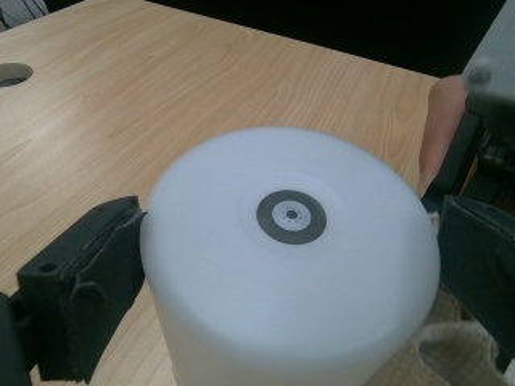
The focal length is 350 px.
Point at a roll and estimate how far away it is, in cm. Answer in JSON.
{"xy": [287, 235], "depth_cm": 8.0}
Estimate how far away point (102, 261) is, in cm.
7.2
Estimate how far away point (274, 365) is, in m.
0.064
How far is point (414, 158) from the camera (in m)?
0.311
